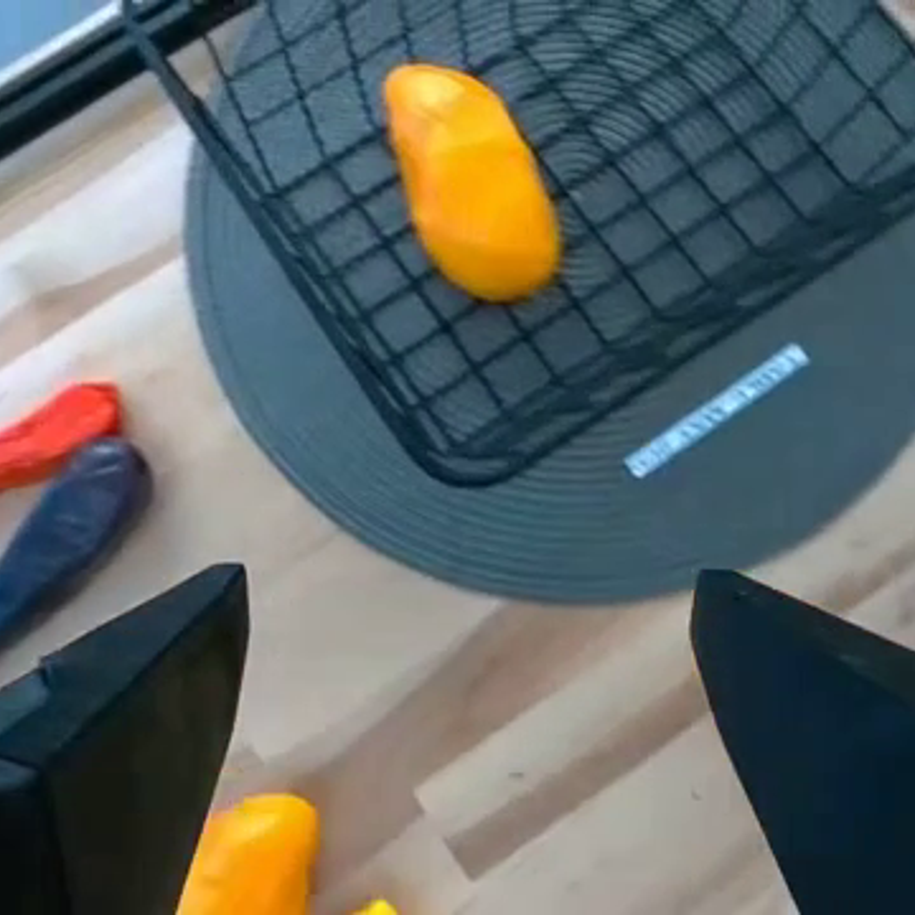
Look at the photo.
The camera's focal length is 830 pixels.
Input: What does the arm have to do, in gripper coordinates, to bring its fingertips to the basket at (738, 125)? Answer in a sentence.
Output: It's 5.8 inches to the right, 2.9 inches up and 13.1 inches forward in the gripper's frame.
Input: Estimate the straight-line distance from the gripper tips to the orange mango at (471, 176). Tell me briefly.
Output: Estimated at 10.8 inches.
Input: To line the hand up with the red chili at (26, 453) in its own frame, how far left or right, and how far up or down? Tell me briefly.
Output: Shift 7.1 inches to the left and 2.5 inches down.
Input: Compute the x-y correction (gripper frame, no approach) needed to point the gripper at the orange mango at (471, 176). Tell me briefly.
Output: Go 0.5 inches to the right and 2.0 inches up.
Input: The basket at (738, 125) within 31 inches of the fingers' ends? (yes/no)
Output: yes
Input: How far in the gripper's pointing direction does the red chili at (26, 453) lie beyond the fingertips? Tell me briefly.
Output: 9.5 inches along the approach axis.
